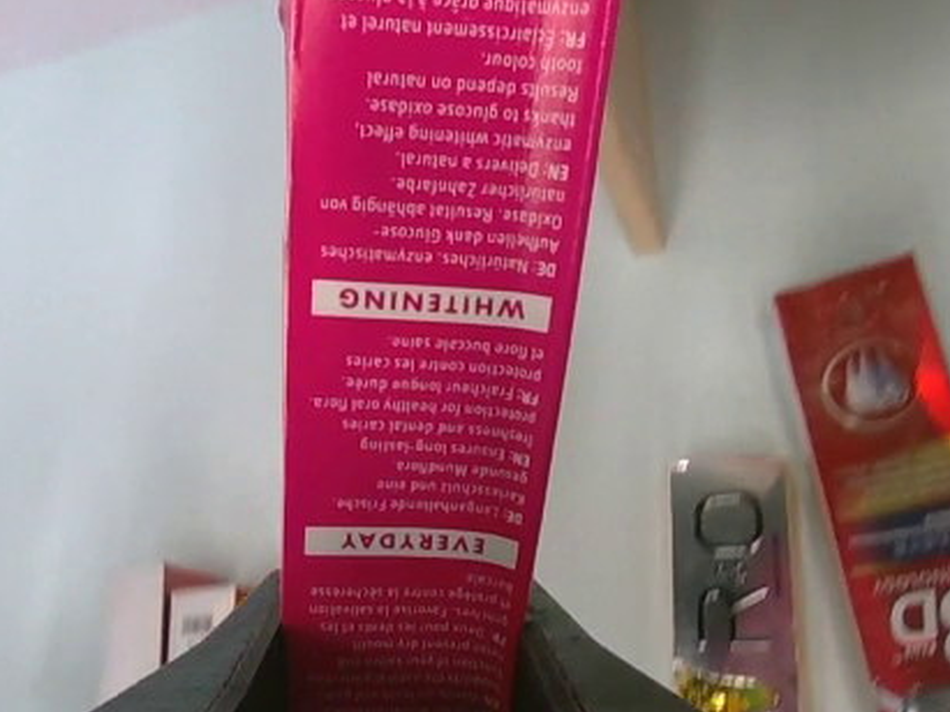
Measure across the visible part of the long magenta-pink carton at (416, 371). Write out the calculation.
Actual span ≈ 3.1 cm
Edge pixels: (288, 371), (563, 372)
Span in the image = √((563 − 288)² + (372 − 371)²) = 275 px
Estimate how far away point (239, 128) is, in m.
0.604
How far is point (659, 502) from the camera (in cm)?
41.3
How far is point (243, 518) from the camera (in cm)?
51.5
